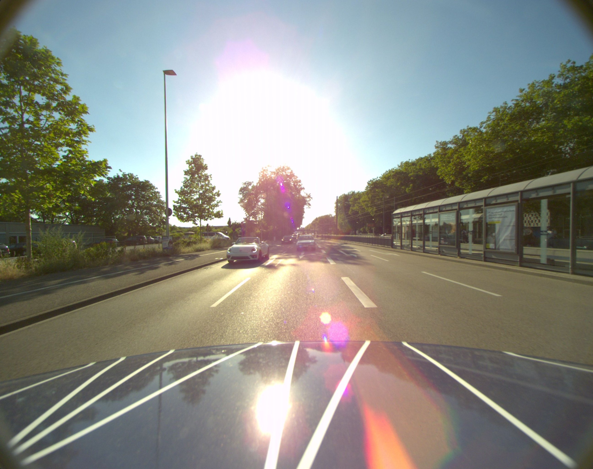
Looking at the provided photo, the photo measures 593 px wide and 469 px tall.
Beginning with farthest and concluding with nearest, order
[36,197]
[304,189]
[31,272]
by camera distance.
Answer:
1. [304,189]
2. [31,272]
3. [36,197]

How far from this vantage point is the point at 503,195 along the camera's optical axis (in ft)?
26.6

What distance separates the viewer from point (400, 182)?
4526cm

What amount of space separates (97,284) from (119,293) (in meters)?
1.66

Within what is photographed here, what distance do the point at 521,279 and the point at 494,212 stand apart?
9.58 ft

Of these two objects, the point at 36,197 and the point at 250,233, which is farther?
the point at 250,233

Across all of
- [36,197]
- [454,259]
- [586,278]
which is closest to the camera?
[586,278]

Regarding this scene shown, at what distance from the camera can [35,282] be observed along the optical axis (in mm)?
6742

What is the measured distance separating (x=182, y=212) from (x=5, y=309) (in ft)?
49.6

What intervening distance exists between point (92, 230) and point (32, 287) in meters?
47.1

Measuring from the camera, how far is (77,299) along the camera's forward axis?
5262 millimetres

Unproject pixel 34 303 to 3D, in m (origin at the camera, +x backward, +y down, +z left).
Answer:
(-4.91, 1.58, 6.21)

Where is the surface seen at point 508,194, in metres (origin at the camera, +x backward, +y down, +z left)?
(-7.95, -1.61, -8.06)

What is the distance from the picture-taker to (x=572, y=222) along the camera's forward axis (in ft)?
19.8

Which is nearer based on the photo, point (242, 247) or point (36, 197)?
point (36, 197)

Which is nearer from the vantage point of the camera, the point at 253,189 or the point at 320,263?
the point at 320,263

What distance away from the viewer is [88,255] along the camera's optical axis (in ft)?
31.7

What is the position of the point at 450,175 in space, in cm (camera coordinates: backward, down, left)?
(-2983, -876, -2185)

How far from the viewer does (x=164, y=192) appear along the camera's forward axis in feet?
45.3

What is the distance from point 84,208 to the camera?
143 feet

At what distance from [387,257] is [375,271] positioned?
4.86 metres

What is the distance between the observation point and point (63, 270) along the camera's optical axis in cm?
802

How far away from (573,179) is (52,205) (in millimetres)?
17018
